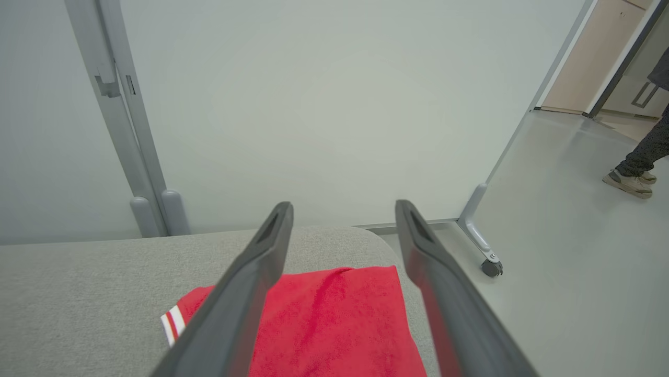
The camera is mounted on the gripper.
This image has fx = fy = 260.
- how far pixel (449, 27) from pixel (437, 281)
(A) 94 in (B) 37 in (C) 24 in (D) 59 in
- (C)
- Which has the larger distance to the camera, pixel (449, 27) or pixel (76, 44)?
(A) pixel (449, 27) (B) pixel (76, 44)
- (A)
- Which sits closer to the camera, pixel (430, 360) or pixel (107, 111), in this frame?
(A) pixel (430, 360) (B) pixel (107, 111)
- (A)
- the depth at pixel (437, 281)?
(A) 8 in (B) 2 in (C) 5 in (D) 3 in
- (D)
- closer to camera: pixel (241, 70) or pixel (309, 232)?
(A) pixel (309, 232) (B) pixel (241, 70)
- (A)
